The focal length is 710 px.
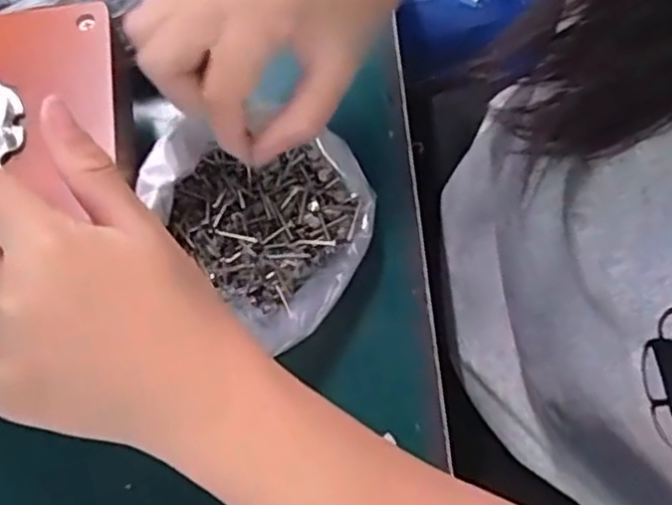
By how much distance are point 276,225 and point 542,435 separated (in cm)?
20.0

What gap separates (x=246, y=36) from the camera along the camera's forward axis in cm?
24.6

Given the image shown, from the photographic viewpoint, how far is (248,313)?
0.985ft

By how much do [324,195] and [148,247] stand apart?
0.11 m

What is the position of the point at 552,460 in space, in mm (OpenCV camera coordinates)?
(115, 111, 401)

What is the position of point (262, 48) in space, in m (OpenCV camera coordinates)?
(-0.028, -0.075, 0.249)

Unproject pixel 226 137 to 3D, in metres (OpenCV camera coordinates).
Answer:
(-0.045, -0.047, 0.276)

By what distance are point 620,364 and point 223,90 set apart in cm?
18.3

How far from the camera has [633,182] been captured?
286 millimetres

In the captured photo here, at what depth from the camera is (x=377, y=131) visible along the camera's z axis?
1.176 feet

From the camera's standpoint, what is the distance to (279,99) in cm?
26.8

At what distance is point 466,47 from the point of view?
589 millimetres

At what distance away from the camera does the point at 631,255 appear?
0.28m

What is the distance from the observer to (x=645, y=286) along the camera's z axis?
267 mm

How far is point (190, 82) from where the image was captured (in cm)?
26.0

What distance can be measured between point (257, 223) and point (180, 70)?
83 mm

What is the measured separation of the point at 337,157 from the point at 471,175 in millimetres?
163
